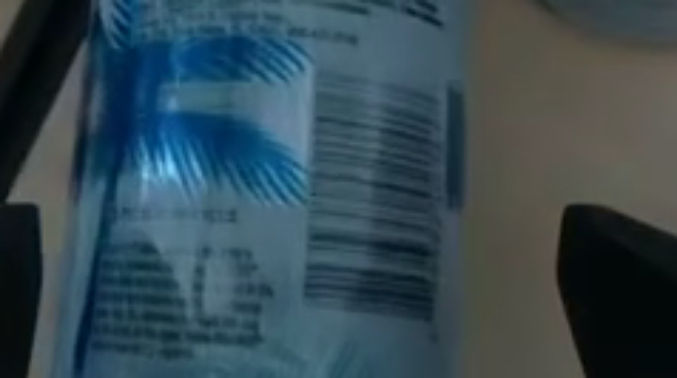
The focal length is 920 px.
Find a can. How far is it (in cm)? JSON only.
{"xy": [271, 29], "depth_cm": 11.4}
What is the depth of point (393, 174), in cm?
11.4
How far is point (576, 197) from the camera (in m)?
0.163
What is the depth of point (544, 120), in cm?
16.6
